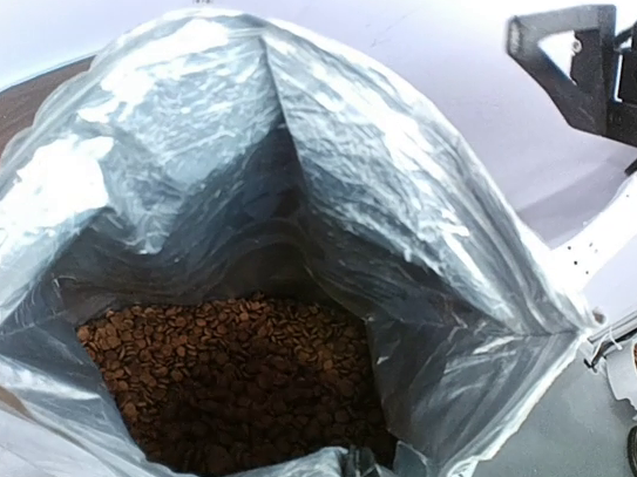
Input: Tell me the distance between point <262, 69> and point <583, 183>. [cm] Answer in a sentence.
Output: That's roughly 57.1 centimetres.
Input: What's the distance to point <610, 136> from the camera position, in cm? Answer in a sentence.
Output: Point <610, 136> sits about 15.2 centimetres away.
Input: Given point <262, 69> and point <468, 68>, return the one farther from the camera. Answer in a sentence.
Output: Point <468, 68> is the farther one.
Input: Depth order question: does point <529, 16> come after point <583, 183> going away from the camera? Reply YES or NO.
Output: NO
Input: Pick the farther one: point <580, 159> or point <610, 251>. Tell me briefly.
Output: Probably point <580, 159>.
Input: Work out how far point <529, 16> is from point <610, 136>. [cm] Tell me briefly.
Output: Somewhere around 7.7 centimetres.
